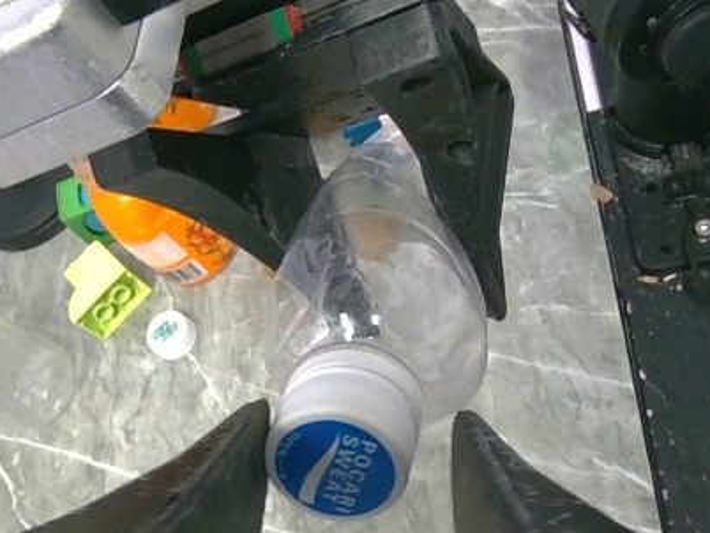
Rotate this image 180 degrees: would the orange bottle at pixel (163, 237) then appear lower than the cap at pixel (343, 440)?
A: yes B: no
A
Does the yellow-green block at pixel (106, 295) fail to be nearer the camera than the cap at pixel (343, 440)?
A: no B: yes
B
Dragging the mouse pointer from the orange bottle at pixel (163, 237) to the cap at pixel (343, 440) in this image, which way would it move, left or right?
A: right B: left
A
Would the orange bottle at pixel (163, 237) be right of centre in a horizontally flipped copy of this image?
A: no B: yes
B
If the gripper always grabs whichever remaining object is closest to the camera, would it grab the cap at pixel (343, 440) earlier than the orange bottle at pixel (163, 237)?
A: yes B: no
A
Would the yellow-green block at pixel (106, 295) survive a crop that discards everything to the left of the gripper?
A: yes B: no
B
